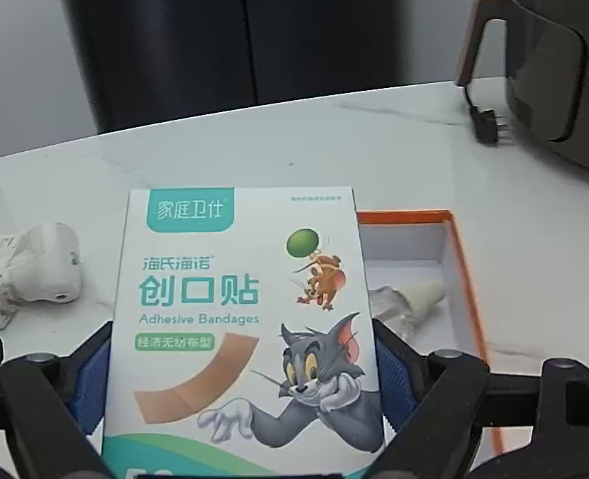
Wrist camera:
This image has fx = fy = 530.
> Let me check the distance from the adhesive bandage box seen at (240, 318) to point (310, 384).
2.2 cm.
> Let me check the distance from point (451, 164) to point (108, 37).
101.9 cm.
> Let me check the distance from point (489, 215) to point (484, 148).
11.2 cm.
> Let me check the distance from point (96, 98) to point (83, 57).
12.3 cm.
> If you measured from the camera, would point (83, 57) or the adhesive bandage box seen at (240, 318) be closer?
The adhesive bandage box seen at (240, 318).
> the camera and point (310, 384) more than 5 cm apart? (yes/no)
Yes.
